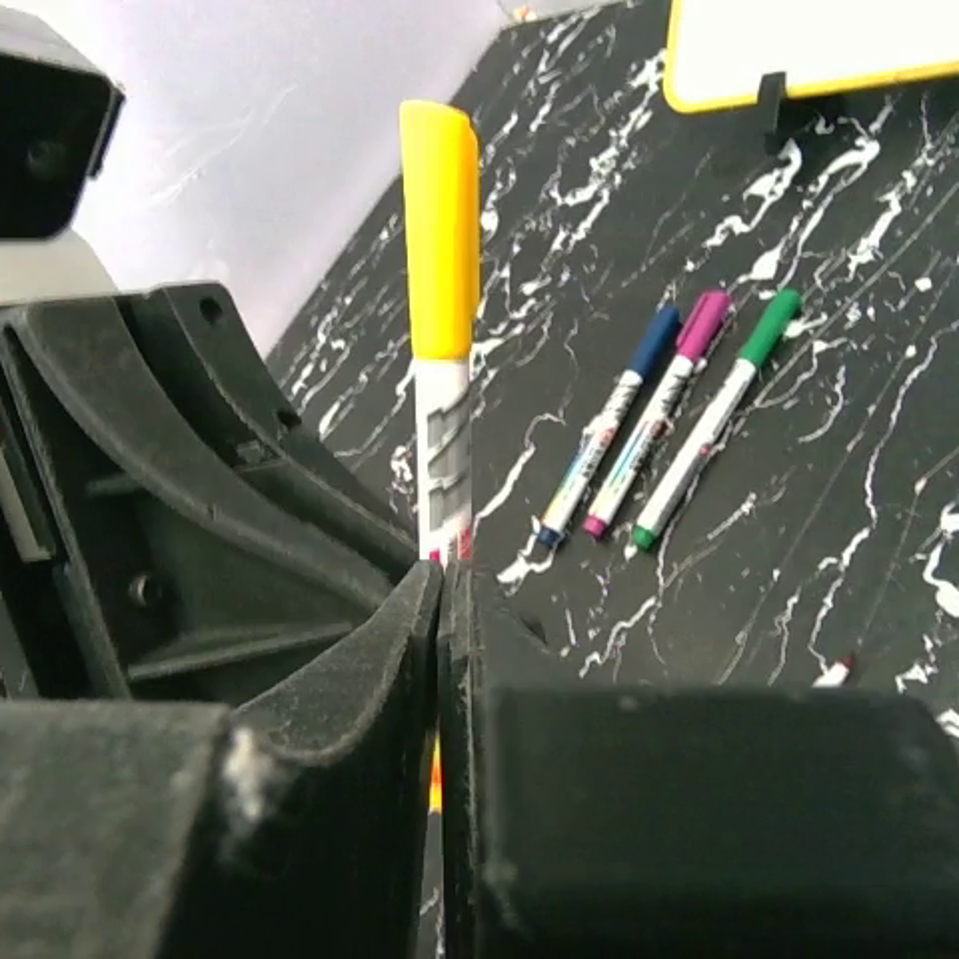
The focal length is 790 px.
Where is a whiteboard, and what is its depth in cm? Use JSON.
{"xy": [834, 44], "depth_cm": 39.2}
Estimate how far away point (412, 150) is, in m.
0.130
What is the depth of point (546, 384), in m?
0.452
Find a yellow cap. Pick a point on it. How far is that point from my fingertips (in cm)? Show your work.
Where the fingertips would meet: at (444, 575), depth ~ 14.9 cm
Yellow cap: at (438, 140), depth ~ 12.9 cm
Forward = object depth - fingertip depth = 12.9 - 14.9 = -2.0 cm
Right of the fingertips ~ 0.0 cm
Down from the fingertips ~ -7.4 cm
Straight-line distance = sqrt(forward**2 + right**2 + down**2) = sqrt((-2.0)**2 + 0.0**2 + (-7.4)**2) = 7.7 cm
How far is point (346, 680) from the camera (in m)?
0.086
